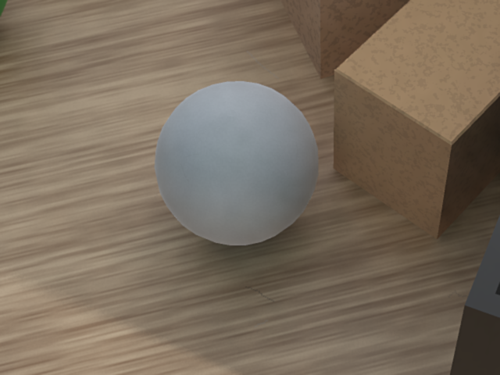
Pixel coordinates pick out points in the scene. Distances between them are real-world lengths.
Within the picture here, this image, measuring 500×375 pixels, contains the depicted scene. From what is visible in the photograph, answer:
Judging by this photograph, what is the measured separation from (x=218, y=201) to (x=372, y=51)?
0.279ft

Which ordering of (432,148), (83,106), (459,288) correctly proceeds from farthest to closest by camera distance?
(83,106)
(459,288)
(432,148)

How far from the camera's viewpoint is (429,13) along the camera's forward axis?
18.13 inches

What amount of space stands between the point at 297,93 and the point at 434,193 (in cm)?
10.0

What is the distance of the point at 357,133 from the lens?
46.8cm

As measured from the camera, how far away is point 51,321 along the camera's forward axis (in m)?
0.469

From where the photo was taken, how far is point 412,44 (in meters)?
0.452

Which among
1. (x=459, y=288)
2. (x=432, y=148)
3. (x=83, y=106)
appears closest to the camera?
(x=432, y=148)

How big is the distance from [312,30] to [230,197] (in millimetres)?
116

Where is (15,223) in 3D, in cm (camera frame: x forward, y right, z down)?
(49.7, -10.2, 1.6)

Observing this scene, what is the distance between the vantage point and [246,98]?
44.5 cm

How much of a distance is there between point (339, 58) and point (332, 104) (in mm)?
21

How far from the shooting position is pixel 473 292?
33.1 cm

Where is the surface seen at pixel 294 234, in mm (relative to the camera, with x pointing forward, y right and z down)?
(486, 19, 20)

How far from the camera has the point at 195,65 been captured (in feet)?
1.777

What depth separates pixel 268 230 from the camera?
17.81 inches

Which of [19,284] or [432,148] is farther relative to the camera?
[19,284]

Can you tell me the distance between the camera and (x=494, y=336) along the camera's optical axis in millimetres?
336

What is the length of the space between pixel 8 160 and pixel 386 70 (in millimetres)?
179

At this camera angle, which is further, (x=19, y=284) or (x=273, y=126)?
(x=19, y=284)

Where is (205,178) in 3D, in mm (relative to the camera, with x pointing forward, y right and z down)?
(437, -17, -3)

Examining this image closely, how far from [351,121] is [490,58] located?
60mm
